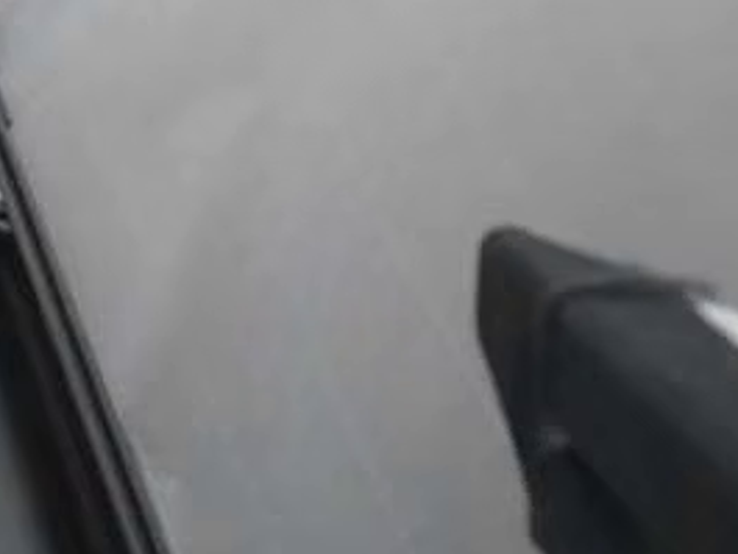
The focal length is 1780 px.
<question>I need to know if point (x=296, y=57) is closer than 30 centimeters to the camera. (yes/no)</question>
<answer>No</answer>
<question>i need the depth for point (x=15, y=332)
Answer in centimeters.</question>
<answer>68.2 centimeters or so.</answer>
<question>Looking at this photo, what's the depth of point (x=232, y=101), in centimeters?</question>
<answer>I'd say 67.8 centimeters.</answer>
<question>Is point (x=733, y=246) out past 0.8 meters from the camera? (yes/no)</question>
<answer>No</answer>
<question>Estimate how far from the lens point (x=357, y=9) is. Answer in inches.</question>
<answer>Close to 25.3 inches.</answer>
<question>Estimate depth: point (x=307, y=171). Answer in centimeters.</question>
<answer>I'd estimate 64.1 centimeters.</answer>
